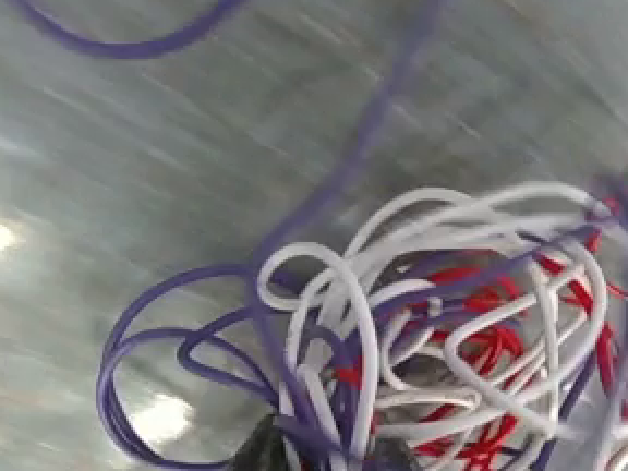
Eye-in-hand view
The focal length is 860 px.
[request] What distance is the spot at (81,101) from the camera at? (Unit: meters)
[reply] around 0.126 meters
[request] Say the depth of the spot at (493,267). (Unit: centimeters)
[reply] around 14.7 centimeters
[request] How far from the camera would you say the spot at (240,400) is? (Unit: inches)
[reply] around 6.5 inches
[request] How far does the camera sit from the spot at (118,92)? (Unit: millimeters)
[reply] around 127 millimeters
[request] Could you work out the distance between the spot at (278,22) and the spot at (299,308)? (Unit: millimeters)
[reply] around 45 millimeters
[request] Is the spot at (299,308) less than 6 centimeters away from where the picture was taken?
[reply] no
